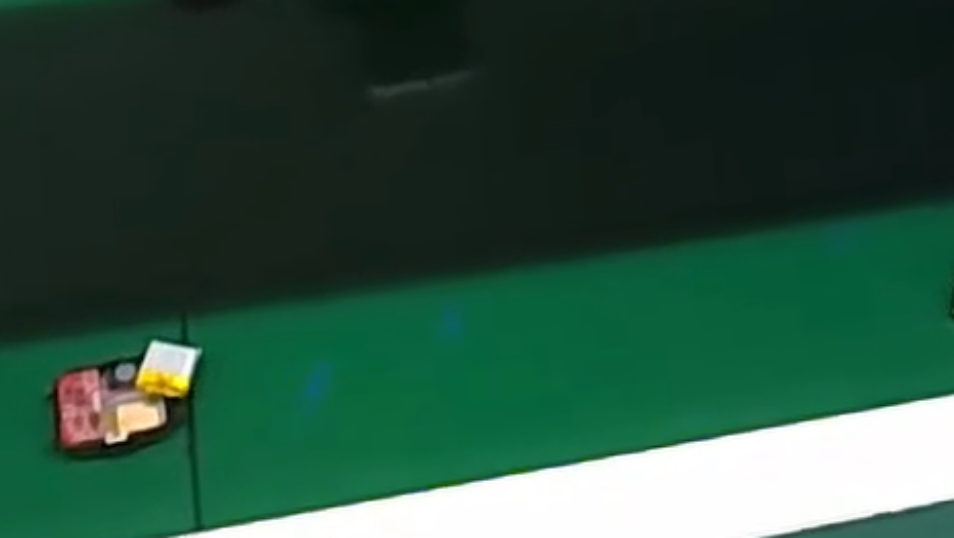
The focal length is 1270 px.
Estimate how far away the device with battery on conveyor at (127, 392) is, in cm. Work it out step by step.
Edge pixels: (52, 413), (203, 357)
Real size ≈ 6.1 cm
Size in the image = sqrt((203 - 52)^2 + (413 - 357)^2) = 161 px
Distance = focal length * real size / size in the image = 1270 * 6.1 / 161 = 48.1 cm
